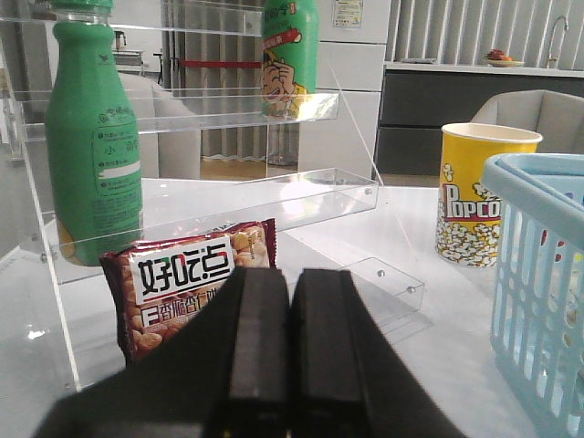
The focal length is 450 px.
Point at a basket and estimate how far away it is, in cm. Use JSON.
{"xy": [538, 309], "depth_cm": 33.4}
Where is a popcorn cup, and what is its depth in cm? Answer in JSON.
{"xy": [469, 210], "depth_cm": 57.9}
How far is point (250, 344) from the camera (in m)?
0.081
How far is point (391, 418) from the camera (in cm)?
6.6
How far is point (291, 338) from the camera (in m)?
0.087
